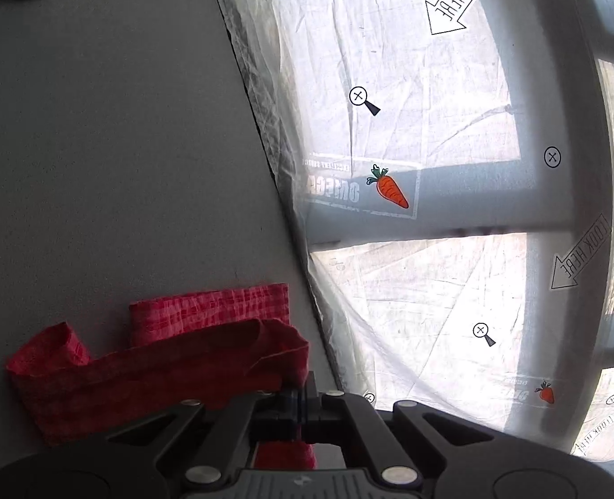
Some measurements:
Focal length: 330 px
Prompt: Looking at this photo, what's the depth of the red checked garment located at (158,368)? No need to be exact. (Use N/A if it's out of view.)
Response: roughly 14 cm

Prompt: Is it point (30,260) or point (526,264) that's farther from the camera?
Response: point (526,264)

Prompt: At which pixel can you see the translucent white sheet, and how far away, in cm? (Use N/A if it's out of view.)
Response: (435,287), 49 cm

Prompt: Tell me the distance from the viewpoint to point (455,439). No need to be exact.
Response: roughly 7 cm

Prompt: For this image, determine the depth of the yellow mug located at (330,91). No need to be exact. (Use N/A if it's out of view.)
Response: N/A

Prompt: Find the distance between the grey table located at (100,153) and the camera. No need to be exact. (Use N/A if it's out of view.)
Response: roughly 22 cm

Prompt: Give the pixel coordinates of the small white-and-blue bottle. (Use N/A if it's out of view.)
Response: N/A

